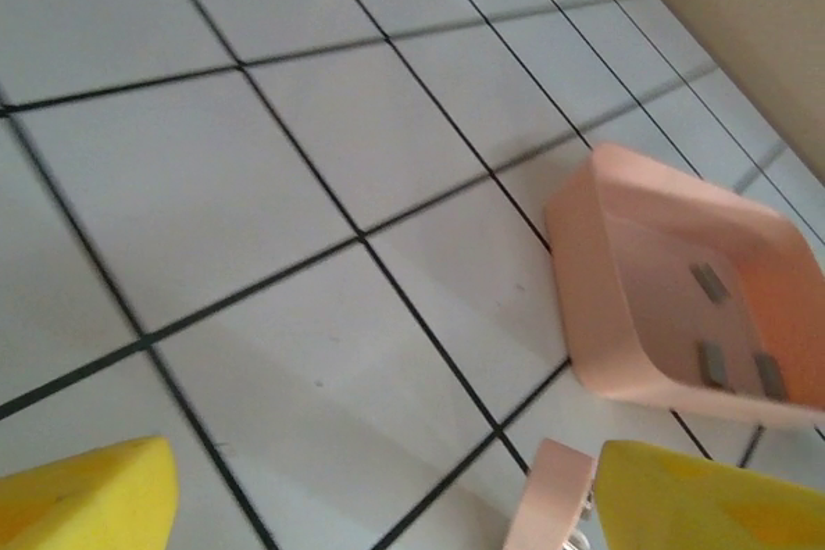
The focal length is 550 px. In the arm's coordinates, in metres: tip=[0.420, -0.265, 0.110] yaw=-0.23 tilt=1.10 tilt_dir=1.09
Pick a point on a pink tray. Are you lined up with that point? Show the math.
Pink tray: at (635, 224)
Spot straight below the gripper: (243, 532)
Offset right in the image ~ 0.217 m
Offset up in the image ~ 0.184 m
Image right, in the arm's axes = (cos(yaw), sin(yaw)) = (cos(-0.23), sin(-0.23)) = (0.974, -0.228)
Image up, in the arm's axes = (-sin(yaw), cos(yaw)) = (0.228, 0.974)
Move = offset right * image right + offset up * image up = 0.217 * (0.974, -0.228) + 0.184 * (0.228, 0.974) = (0.253, 0.130) m
Target = tip + move = (0.420, -0.265) + (0.253, 0.130) = (0.673, -0.135) m
Distance to move = sqrt(0.253**2 + 0.130**2) = 0.284 m
Lined up (within 0.02 m)? 0.284 >= 0.02, so no
